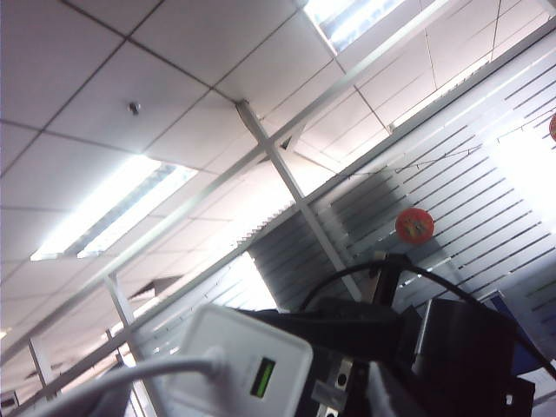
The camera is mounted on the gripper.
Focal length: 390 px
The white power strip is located 1.4 inches from the end effector's fingertips.
